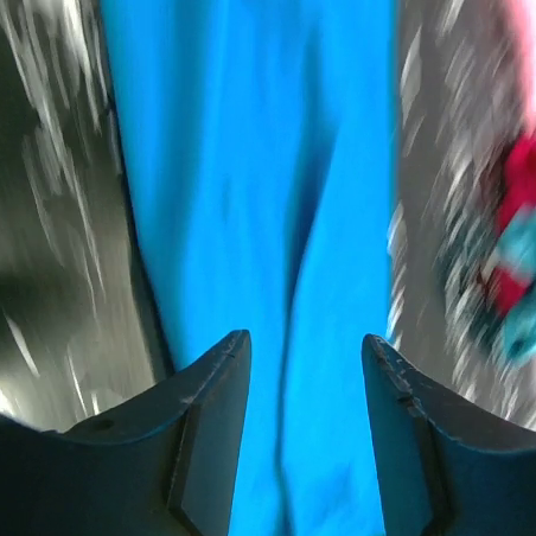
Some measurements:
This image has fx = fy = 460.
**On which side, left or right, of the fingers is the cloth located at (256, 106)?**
Left.

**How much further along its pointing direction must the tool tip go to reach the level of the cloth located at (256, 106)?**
About 127mm.

